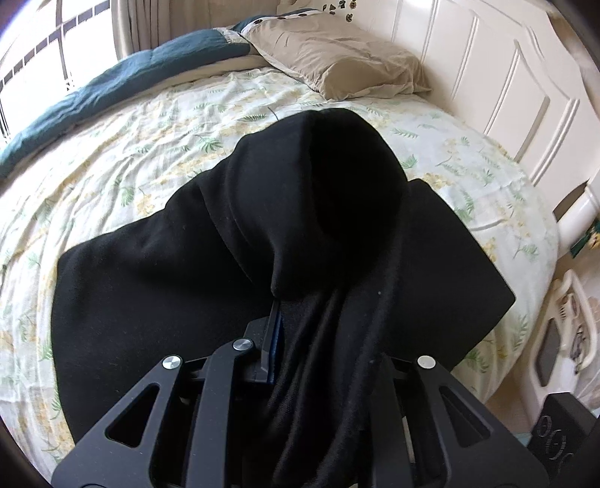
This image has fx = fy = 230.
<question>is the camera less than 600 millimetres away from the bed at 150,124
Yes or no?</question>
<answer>yes</answer>
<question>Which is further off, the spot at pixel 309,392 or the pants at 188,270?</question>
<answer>the pants at 188,270</answer>
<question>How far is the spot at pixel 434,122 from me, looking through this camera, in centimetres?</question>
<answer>36.5 centimetres</answer>
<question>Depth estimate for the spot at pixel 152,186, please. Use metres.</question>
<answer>0.224 metres</answer>
